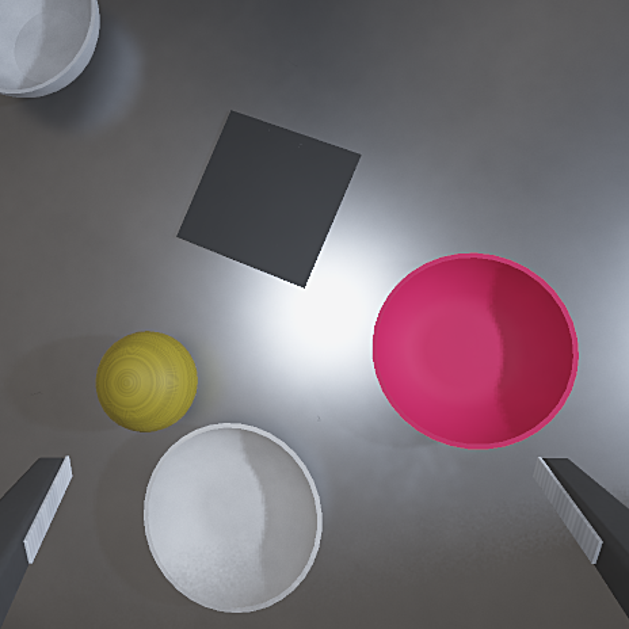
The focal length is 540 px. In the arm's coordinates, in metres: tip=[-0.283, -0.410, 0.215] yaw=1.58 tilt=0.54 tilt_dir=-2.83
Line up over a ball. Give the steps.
Ball: pixel (147, 381)
Going straight down, the gripper lands at: (337, 397)
Offset right in the picture ≈ -0.112 m
Offset up in the picture ≈ 0.012 m
Picture right, in the arm's axes = (cos(yaw), sin(yaw)) = (cos(1.58), sin(1.58)) = (-0.009, 1.000)
Picture up, in the arm's axes = (-sin(yaw), cos(yaw)) = (-1.000, -0.009)
Move = offset right × picture right + offset up × picture up = -0.112 × (-0.009, 1.000) + 0.012 × (-1.000, -0.009) = (-0.011, -0.112) m
Target = tip + move = (-0.283, -0.410) + (-0.011, -0.112) = (-0.294, -0.522) m
Length of the move = √((-0.011)² + (-0.112)²) = 0.113 m
Lined up already (within 0.02 m)? 0.113 ≥ 0.02, so no
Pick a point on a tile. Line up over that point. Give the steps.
Tile: pixel (269, 197)
Going straight down, the gripper lands at: (337, 397)
Offset right in the picture ≈ -0.047 m
Offset up in the picture ≈ 0.142 m
Picture right, in the arm's axes = (cos(yaw), sin(yaw)) = (cos(1.58), sin(1.58)) = (-0.009, 1.000)
Picture up, in the arm's axes = (-sin(yaw), cos(yaw)) = (-1.000, -0.009)
Move = offset right × picture right + offset up × picture up = -0.047 × (-0.009, 1.000) + 0.142 × (-1.000, -0.009) = (-0.142, -0.048) m
Target = tip + move = (-0.283, -0.410) + (-0.142, -0.048) = (-0.425, -0.458) m
Length of the move = √((-0.142)² + (-0.048)²) = 0.150 m
Lined up already (within 0.02 m)? 0.150 ≥ 0.02, so no
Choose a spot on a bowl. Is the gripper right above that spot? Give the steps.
Bowl: pixel (475, 351)
Going straight down, the gripper lands at: (337, 397)
Offset right in the picture ≈ 0.089 m
Offset up in the picture ≈ 0.030 m
Picture right, in the arm's axes = (cos(yaw), sin(yaw)) = (cos(1.58), sin(1.58)) = (-0.009, 1.000)
Picture up, in the arm's axes = (-sin(yaw), cos(yaw)) = (-1.000, -0.009)
Move = offset right × picture right + offset up × picture up = 0.089 × (-0.009, 1.000) + 0.030 × (-1.000, -0.009) = (-0.031, 0.089) m
Target = tip + move = (-0.283, -0.410) + (-0.031, 0.089) = (-0.314, -0.321) m
Length of the move = √((-0.031)² + 0.089²) = 0.094 m
Lined up (within 0.02 m)? 0.094 ≥ 0.02, so no
